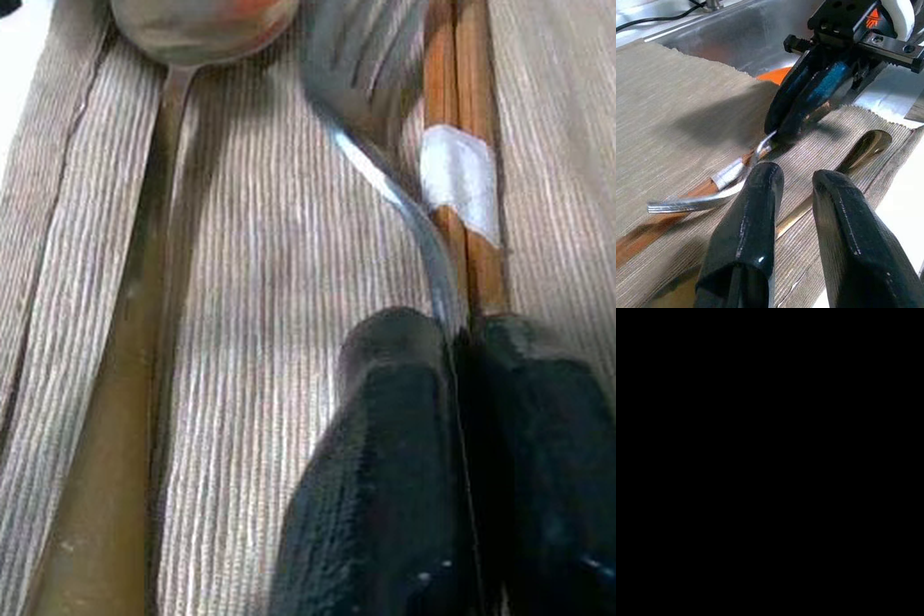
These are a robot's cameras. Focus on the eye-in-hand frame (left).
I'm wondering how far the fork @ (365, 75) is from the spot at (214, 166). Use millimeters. Roughly 36 mm.
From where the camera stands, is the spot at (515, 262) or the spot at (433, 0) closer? The spot at (515, 262).
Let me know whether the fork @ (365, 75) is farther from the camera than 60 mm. Yep.
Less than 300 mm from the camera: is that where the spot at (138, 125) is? Yep.
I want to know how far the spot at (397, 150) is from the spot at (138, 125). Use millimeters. Roughly 48 mm.
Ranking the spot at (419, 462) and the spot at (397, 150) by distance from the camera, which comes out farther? The spot at (397, 150).
